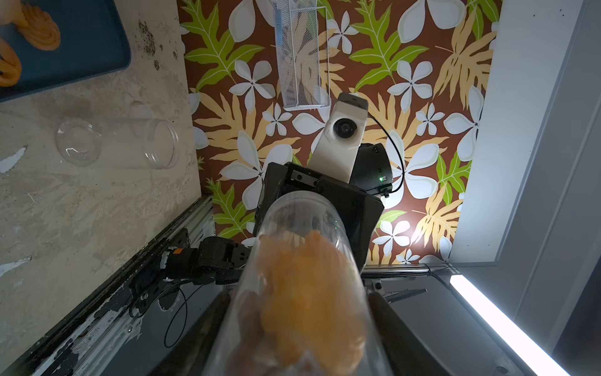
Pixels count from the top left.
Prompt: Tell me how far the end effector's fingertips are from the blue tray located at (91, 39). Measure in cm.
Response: 43.8 cm

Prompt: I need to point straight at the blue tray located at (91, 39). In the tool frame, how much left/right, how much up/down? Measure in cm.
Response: 29.8 cm left, 12.7 cm up

